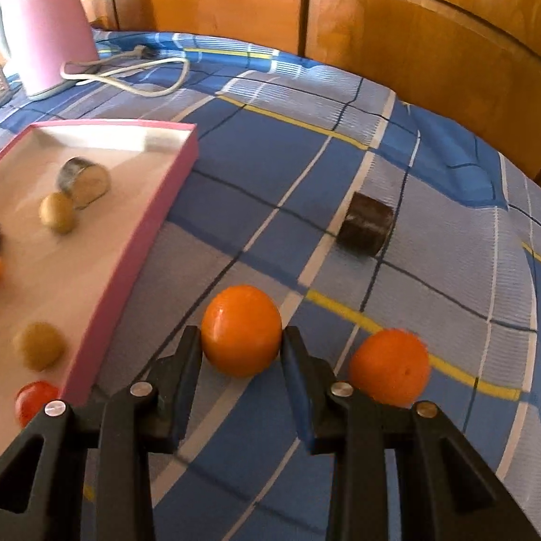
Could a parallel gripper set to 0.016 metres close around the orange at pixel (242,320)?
No.
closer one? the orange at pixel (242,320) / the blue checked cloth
The orange.
